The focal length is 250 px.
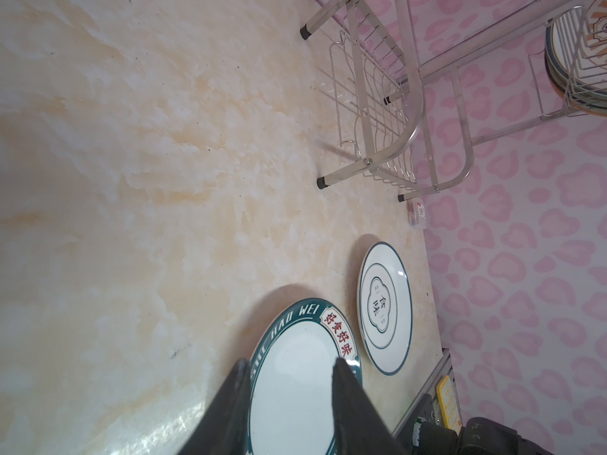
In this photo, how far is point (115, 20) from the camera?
0.20 metres

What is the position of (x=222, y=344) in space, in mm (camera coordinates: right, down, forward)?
(-75, 99, 227)

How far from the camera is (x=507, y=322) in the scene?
0.66m

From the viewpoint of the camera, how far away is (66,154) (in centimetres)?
16.2

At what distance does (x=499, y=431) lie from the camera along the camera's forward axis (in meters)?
0.41

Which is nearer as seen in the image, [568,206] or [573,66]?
[573,66]

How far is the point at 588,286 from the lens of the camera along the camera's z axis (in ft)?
1.89

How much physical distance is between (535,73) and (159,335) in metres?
0.88

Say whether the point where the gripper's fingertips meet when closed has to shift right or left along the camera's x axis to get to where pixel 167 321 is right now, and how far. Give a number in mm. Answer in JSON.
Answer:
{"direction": "left", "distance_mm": 102}

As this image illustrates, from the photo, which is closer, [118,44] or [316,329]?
[118,44]

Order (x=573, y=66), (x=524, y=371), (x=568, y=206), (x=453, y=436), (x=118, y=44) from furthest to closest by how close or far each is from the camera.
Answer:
(x=524, y=371), (x=568, y=206), (x=453, y=436), (x=573, y=66), (x=118, y=44)

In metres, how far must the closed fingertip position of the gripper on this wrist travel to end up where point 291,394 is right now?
0.22

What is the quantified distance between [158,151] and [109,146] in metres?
0.04

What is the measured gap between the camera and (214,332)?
0.22 m

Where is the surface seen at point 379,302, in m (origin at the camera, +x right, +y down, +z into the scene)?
(0.130, 0.123, 0.453)

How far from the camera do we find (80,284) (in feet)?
0.52

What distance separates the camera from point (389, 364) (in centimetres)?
42.5

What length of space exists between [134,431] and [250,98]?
0.31 meters

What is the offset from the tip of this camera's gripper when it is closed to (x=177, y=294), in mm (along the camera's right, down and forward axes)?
(-98, 0, 110)

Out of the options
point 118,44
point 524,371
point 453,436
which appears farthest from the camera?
point 524,371

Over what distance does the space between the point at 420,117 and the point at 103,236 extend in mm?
311

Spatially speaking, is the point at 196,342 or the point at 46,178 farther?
the point at 196,342

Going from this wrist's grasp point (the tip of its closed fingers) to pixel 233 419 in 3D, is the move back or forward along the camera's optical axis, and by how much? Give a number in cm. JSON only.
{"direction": "back", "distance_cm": 2.7}

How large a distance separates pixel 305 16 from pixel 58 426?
0.53 m

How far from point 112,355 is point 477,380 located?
33.35 inches

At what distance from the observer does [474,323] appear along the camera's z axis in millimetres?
702

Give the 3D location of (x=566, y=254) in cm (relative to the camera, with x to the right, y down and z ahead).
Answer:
(57.6, 5.5, 59.5)
